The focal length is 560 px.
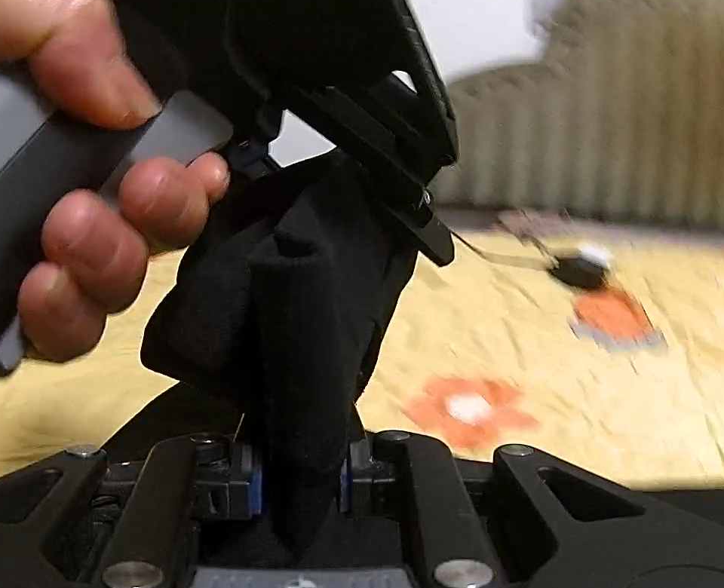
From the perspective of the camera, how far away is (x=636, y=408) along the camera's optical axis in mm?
400

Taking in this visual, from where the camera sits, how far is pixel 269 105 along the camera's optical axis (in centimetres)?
16.5

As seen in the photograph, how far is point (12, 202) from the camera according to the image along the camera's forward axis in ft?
0.325

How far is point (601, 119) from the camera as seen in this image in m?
1.132

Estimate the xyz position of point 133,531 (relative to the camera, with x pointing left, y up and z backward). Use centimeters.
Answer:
(2.8, -3.0, -6.3)

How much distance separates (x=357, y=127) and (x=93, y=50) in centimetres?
8.7

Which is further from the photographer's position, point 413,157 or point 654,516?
point 413,157

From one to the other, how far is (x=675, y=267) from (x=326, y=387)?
2.673 ft

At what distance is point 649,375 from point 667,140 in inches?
36.12

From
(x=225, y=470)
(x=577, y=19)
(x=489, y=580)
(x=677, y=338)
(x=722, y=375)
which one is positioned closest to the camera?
(x=489, y=580)

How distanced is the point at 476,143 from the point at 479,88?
12.0 cm

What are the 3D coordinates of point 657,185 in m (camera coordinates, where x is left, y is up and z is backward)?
(-0.688, 0.243, -1.167)

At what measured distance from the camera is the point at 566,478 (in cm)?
8.5

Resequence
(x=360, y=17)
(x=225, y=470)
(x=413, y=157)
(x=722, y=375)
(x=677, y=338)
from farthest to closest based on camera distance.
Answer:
(x=677, y=338)
(x=722, y=375)
(x=413, y=157)
(x=360, y=17)
(x=225, y=470)

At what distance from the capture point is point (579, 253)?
2.350 feet

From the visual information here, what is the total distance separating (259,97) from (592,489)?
136mm

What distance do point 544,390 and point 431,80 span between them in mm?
329

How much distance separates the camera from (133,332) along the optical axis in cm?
48.1

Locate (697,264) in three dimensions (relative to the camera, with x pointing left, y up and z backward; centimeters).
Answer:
(-53.5, 4.4, -78.5)

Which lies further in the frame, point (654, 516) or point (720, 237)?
point (720, 237)

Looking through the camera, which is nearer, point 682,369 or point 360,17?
point 360,17

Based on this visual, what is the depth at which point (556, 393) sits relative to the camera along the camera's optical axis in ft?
1.386

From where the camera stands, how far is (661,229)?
46.80 inches
